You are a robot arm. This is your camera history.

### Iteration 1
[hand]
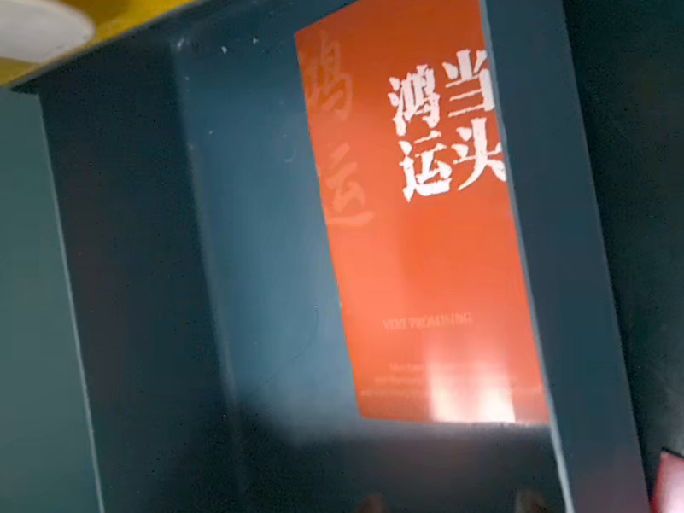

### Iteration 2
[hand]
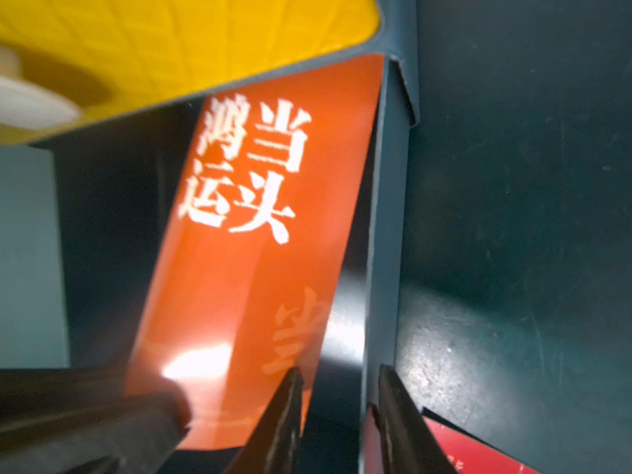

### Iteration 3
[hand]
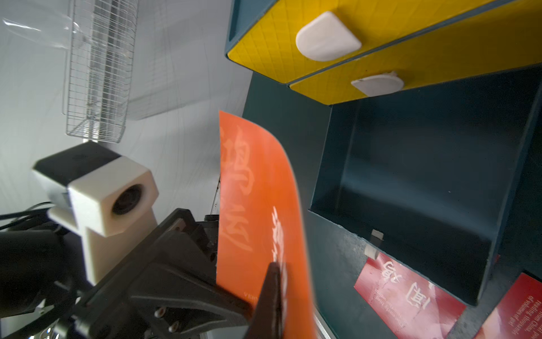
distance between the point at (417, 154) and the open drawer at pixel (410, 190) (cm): 4.3
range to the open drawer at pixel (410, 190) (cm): 23.8
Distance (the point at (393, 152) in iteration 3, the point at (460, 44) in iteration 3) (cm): 16.0
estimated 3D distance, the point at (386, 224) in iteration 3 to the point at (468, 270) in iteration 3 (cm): 8.2
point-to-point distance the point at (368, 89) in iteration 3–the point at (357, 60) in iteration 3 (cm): 3.9
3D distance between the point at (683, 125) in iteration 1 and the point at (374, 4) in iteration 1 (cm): 11.2
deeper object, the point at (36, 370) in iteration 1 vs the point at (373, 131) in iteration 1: point at (36, 370) in iteration 1
